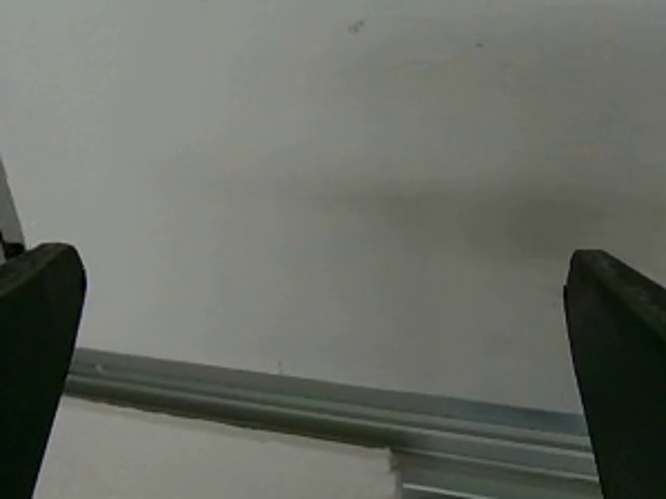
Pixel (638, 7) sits 0.225 m from the camera.
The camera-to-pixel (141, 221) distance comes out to 0.330 m.
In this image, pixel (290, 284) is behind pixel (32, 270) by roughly 0.183 m.
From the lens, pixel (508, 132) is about 0.256 m away.
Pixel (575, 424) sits 0.300 m from the camera.
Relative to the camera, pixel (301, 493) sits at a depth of 0.352 m.
